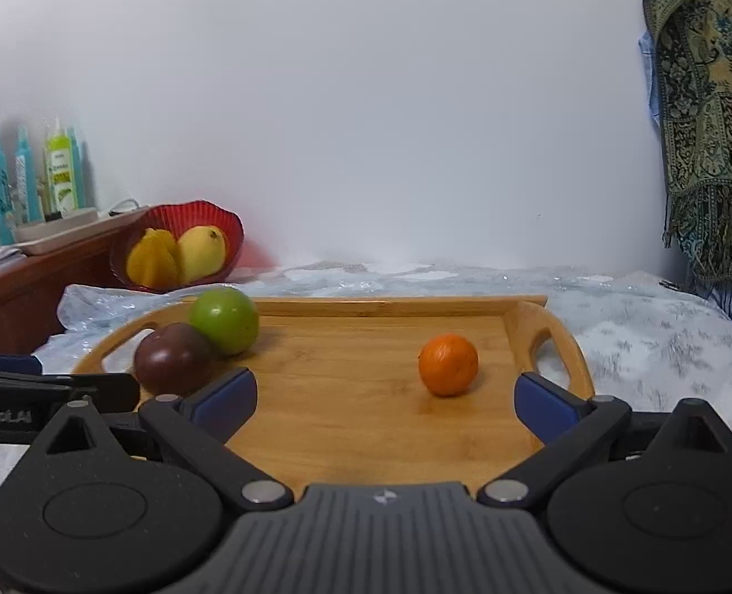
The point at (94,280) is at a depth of 22 inches.
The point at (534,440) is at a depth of 8 inches.
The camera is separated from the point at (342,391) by 11 inches.
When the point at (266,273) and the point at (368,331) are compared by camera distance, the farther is the point at (266,273).
